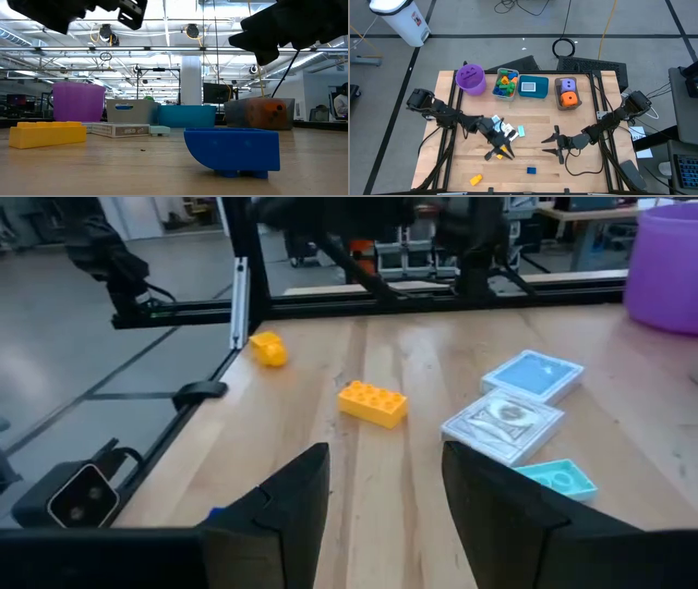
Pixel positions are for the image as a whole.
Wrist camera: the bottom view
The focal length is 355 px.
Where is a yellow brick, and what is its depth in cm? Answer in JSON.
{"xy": [372, 402], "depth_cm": 33.7}
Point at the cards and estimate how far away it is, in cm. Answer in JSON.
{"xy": [504, 419], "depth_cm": 30.4}
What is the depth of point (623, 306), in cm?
53.9
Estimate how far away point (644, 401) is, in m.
0.341
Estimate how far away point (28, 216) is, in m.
4.220
